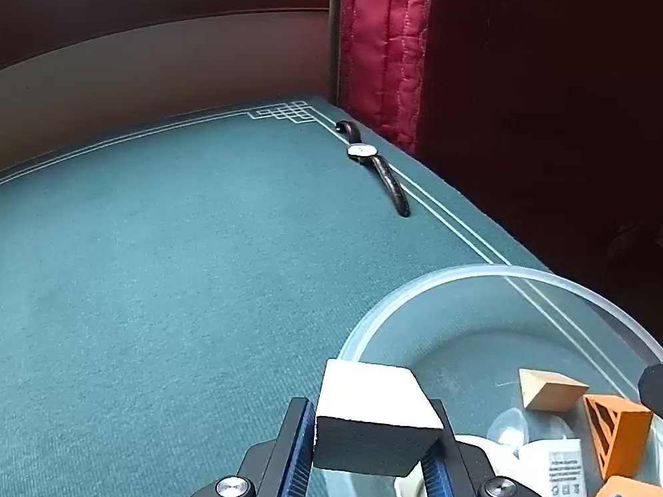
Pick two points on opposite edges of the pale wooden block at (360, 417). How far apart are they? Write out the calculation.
Real size ≈ 3.0 cm
Edge pixels: (316, 412), (442, 427)
Apparent size = √((442 - 316)² + (427 - 412)²) = 127 px
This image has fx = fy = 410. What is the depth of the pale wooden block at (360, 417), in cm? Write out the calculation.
Distance = focal length × real size / apparent size = 410 × 3.0 / 127 = 9.7 cm
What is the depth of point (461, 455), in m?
0.092
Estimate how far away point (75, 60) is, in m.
0.345
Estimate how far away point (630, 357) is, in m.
0.235
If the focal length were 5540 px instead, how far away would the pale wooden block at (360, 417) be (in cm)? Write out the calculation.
Distance = focal length × real size / apparent size = 5540 × 3.0 / 127 = 130.9 cm
